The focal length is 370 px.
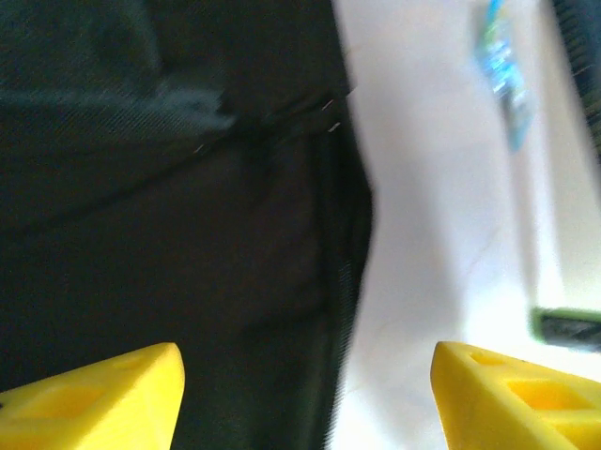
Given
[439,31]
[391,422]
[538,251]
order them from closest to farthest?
[391,422], [439,31], [538,251]

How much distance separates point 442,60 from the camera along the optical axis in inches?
14.50

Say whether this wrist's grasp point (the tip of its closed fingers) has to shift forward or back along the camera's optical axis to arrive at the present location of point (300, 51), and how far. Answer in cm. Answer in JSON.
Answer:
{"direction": "forward", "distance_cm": 7.9}

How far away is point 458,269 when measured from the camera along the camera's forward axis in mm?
364

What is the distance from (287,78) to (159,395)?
0.14m

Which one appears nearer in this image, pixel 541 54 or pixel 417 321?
pixel 417 321

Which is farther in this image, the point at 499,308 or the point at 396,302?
the point at 499,308

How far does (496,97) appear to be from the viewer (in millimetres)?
441

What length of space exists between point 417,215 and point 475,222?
108 millimetres

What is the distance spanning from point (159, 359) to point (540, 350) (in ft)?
1.81

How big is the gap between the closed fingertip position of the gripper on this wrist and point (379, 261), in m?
0.20

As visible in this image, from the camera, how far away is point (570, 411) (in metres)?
0.06

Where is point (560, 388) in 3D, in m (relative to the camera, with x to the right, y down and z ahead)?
(0.049, 0.031, 0.069)

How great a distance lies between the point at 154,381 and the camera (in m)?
0.08

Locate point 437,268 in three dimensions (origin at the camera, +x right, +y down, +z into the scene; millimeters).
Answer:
(125, 42, 340)

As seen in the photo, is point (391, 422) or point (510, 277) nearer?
point (391, 422)

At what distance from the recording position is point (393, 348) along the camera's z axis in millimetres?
294

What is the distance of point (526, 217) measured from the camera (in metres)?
0.48

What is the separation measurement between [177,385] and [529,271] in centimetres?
50.6

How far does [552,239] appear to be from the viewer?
539 mm

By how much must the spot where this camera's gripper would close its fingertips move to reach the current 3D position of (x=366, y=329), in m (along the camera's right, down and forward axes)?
(0.047, 0.045, 0.182)

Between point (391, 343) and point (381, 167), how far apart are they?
14.1cm

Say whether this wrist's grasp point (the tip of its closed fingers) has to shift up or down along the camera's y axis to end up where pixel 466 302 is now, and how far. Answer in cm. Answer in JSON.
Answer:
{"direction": "down", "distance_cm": 4.5}

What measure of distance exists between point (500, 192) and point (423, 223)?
167mm

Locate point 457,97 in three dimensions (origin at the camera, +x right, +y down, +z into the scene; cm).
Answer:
(16.3, -13.1, 38.2)

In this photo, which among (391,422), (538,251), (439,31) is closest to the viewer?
(391,422)

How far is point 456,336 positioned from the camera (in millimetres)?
355
